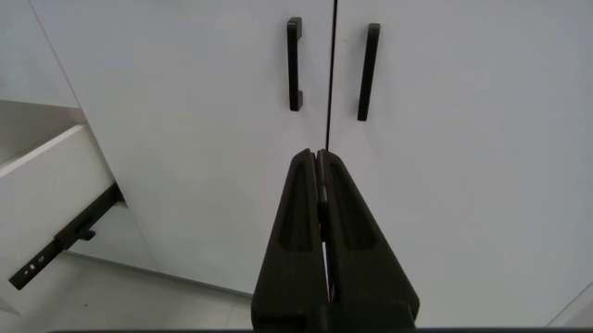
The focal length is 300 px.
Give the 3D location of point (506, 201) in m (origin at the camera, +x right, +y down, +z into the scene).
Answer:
(0.276, 0.041, 0.383)

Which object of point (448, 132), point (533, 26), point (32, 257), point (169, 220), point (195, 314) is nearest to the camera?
point (533, 26)

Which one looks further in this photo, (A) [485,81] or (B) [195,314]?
(B) [195,314]

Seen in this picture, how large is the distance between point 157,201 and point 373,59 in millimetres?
461

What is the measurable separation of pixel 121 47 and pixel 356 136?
1.056 ft

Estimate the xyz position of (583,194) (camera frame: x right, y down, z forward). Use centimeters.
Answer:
(34.7, 3.0, 35.3)

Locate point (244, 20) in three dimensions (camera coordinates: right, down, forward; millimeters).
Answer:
(-52, -162, 327)

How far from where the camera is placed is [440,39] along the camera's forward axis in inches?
11.49

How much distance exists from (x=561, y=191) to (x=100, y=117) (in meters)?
0.647

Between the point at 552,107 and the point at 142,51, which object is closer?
the point at 552,107

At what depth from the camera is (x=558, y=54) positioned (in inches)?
10.88

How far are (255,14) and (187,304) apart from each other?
0.690 meters

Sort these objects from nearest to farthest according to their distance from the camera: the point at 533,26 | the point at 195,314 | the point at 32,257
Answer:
the point at 533,26 → the point at 32,257 → the point at 195,314

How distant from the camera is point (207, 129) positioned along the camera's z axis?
431 millimetres

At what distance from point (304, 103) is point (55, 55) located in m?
0.365

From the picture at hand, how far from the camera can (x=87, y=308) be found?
75.6cm

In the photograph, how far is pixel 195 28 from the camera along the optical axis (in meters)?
0.346

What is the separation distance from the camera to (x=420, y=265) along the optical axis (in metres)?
0.490

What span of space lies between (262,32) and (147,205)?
0.416 m

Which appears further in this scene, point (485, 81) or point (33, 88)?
point (33, 88)

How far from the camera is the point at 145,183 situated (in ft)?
1.783

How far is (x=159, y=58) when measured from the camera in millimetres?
382

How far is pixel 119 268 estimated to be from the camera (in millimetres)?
819
